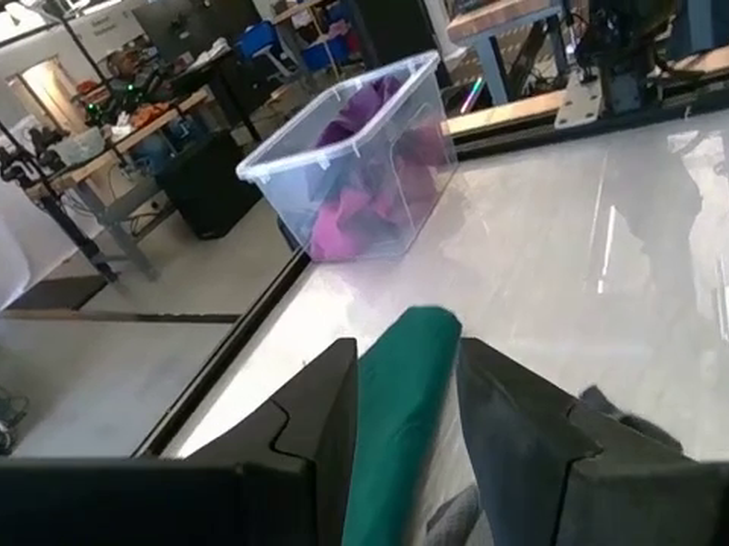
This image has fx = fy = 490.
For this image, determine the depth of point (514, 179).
Around 59.7cm.
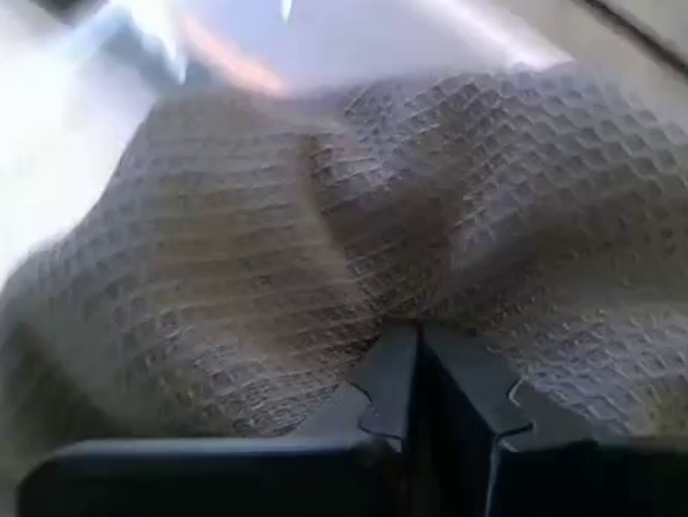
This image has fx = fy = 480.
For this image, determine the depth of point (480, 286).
Around 10.2cm.
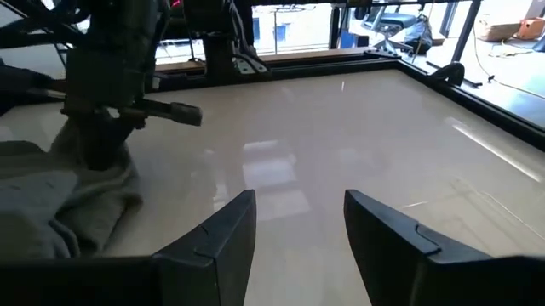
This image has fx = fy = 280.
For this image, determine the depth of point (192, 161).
Around 33.4cm.
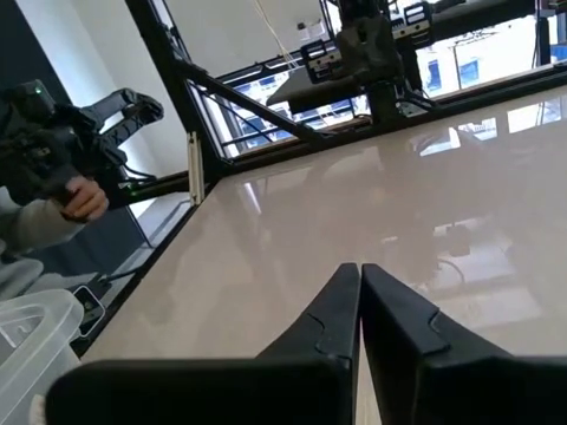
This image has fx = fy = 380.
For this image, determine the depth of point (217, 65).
Around 314.2cm.
